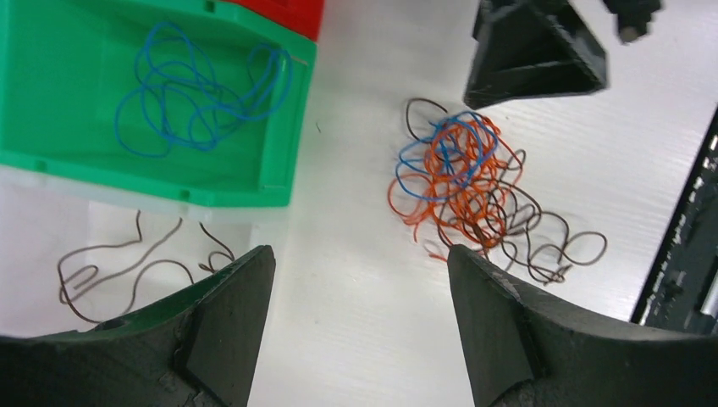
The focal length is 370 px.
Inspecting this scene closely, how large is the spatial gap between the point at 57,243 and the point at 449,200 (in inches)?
12.22

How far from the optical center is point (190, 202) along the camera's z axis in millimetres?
227

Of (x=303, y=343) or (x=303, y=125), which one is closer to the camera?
(x=303, y=125)

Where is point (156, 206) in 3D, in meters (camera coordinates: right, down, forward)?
(-0.131, 0.001, 0.228)

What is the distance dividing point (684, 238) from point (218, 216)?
0.375 metres

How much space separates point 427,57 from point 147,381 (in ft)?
0.927

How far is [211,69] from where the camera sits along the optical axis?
28.3 cm

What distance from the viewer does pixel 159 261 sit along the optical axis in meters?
0.310

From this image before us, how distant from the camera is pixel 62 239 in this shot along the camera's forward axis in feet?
0.931

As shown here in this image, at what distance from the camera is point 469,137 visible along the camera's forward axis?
0.295 metres

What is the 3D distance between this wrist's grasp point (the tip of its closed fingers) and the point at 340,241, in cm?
16.3

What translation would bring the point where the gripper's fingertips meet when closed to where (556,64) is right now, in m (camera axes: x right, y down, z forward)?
(0.093, -0.085, 0.024)

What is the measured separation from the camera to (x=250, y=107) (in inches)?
11.45

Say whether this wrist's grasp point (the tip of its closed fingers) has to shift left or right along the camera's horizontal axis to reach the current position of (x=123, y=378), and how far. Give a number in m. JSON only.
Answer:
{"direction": "left", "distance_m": 0.035}

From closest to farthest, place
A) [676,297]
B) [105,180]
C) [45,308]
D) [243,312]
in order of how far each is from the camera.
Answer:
[243,312], [105,180], [45,308], [676,297]

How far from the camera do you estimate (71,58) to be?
0.842ft

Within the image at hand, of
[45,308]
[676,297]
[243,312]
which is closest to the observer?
[243,312]

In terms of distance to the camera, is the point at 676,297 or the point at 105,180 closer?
the point at 105,180

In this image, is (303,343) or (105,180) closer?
(105,180)

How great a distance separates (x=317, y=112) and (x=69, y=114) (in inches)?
7.09

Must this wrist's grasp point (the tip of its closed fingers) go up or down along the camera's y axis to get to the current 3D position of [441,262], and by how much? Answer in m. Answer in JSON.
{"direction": "down", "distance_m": 0.031}

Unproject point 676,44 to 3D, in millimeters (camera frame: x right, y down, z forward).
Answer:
(245, -126, 286)

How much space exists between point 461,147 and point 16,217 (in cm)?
32.1

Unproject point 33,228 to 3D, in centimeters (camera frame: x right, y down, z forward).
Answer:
(-23.5, 1.7, 25.6)

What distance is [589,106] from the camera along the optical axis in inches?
11.54

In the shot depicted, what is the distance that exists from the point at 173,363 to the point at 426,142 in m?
0.256

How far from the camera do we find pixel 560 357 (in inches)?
2.51
